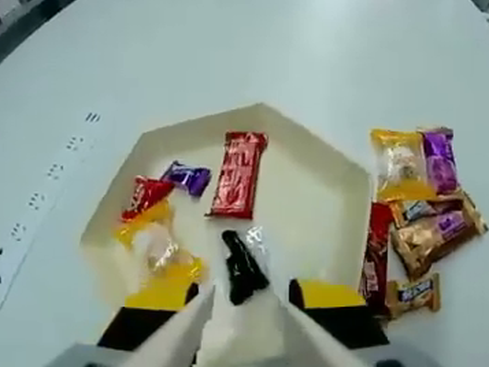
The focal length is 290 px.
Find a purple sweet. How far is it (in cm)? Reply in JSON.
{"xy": [186, 178], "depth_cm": 23.1}
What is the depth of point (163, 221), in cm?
20.6
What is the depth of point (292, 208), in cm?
21.2
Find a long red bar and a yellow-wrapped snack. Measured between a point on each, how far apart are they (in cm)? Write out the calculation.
Long red bar: pixel (236, 173), depth: about 22.2 cm
Yellow-wrapped snack: pixel (154, 243), depth: about 18.8 cm
Offset in the image plane: about 7.4 cm
Depth offset = 22.2 - 18.8 = 3.4 cm
Distance = sqrt(offset in the image plane^2 + depth offset^2) = sqrt(7.4^2 + 3.4^2) = 8.1 cm
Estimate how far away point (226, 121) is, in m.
0.250
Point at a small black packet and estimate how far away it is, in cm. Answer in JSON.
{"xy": [241, 267], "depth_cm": 18.1}
